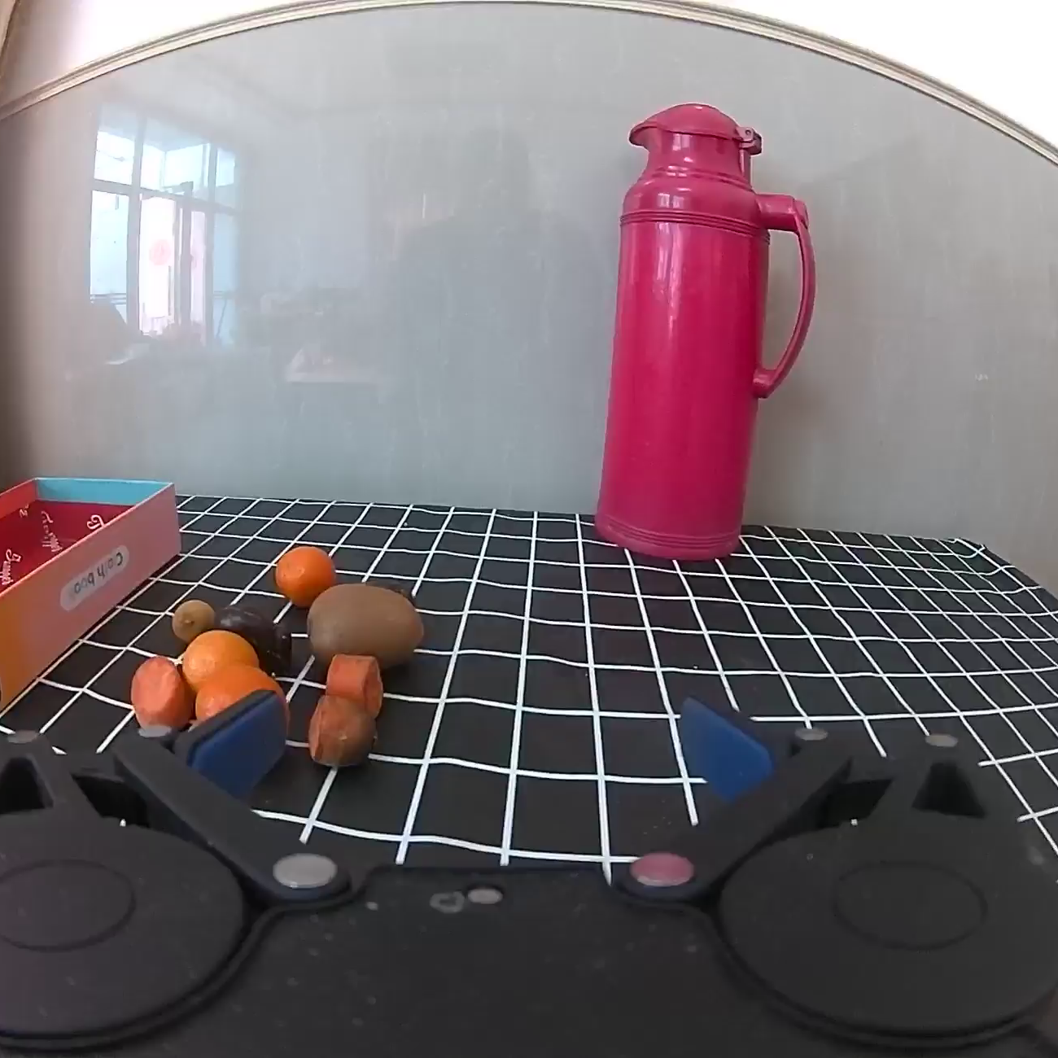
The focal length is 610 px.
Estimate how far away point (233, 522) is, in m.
0.521
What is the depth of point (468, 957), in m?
0.044
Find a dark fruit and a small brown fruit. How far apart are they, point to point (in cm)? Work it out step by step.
Dark fruit: pixel (272, 640), depth ≈ 30.4 cm
Small brown fruit: pixel (339, 736), depth ≈ 24.1 cm
Difference across the image ≈ 6.0 cm
Depth difference = 30.4 - 24.1 = 6.3 cm
Distance = √(difference across the image² + depth difference²) = √(6.0² + 6.3²) = 8.7 cm
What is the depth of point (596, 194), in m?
0.496
